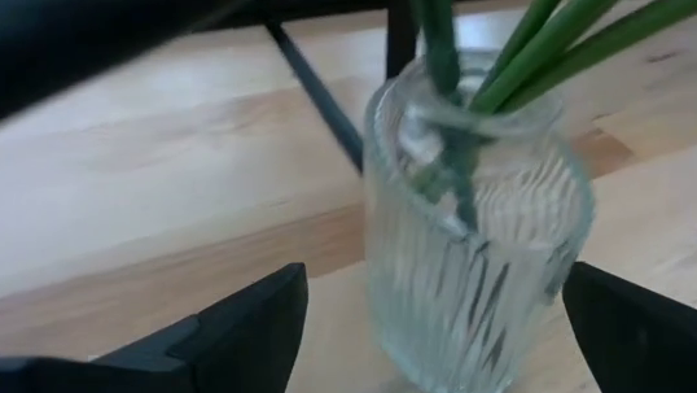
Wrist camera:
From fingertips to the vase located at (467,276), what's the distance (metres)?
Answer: roughly 0.013 m
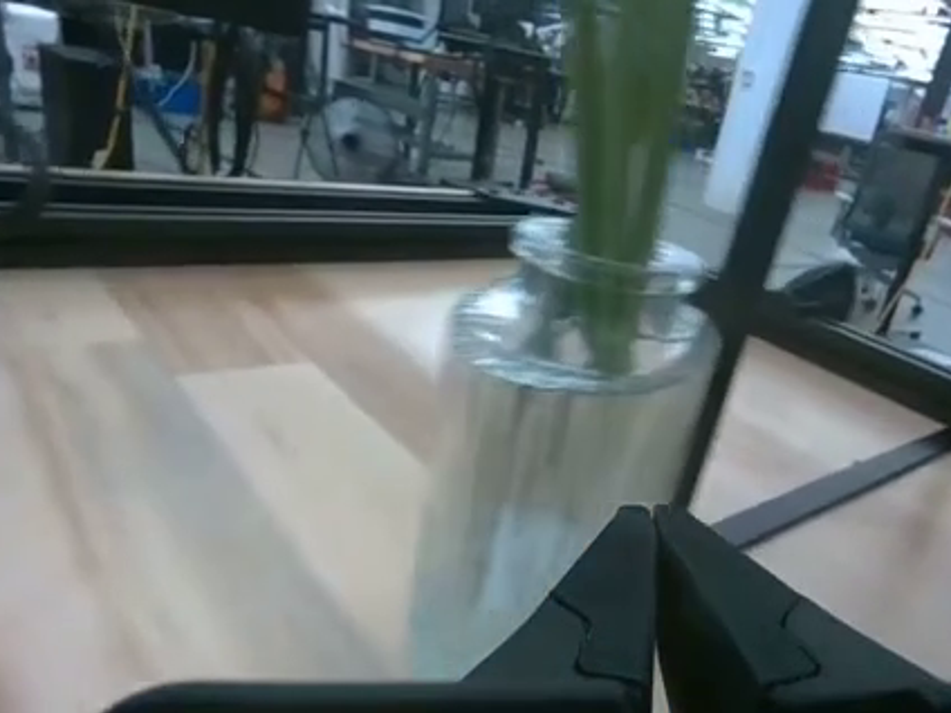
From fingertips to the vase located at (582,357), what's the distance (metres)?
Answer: roughly 0.034 m
